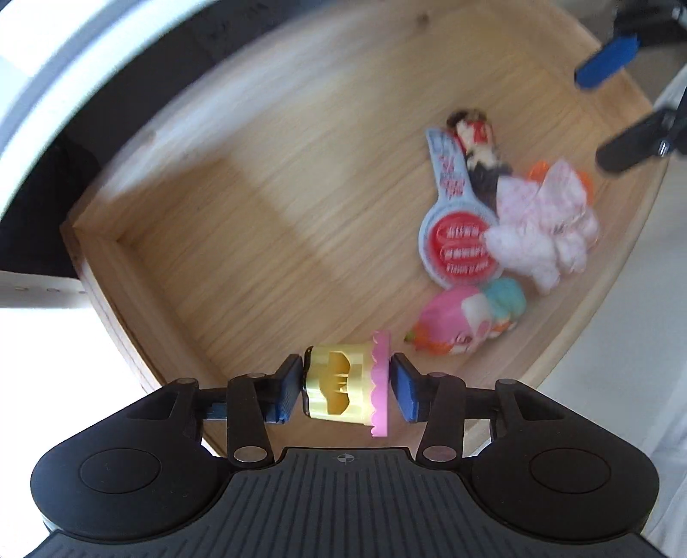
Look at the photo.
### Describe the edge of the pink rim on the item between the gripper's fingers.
Scalloped, with a wavy outline

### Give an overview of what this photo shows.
A black gripper with blue-padded fingers holds a small yellow and pink item over a shallow, light wooden tray. Several other small, colourful items are clustered on the right side of the tray, including a blue and red piece with printed writing and a pale pink bundle. Part of another dark gripper-like device with a blue pad shows at the upper right.

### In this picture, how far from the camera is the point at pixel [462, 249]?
Roughly 179 mm.

